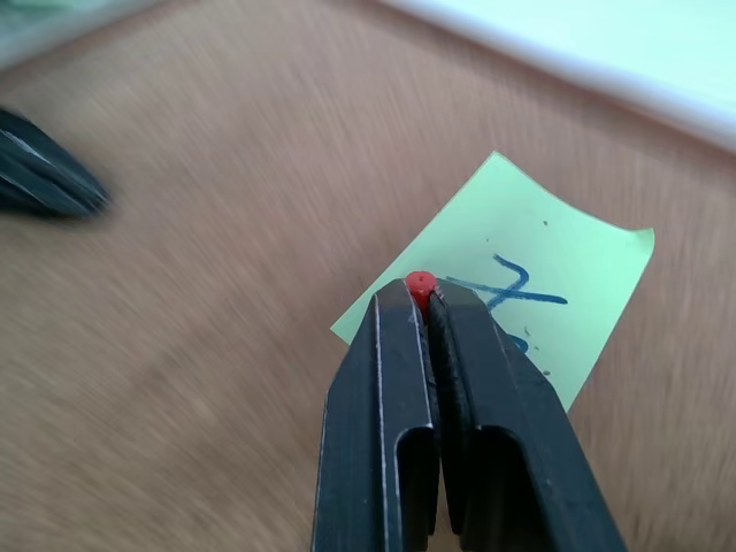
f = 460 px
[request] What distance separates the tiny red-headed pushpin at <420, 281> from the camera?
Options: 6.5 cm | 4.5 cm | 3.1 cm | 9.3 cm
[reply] 9.3 cm
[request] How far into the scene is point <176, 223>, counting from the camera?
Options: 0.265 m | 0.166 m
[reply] 0.166 m
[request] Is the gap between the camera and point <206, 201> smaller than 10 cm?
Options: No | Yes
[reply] No
